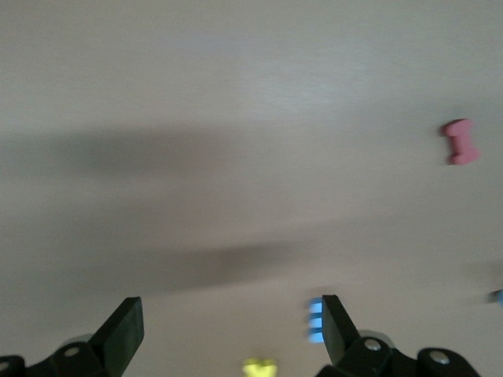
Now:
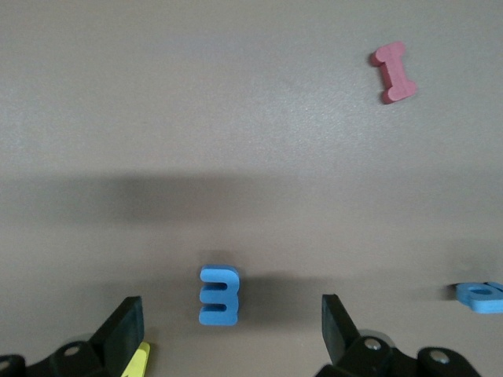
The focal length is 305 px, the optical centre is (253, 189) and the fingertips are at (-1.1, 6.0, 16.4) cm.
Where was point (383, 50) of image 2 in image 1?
[453, 127]
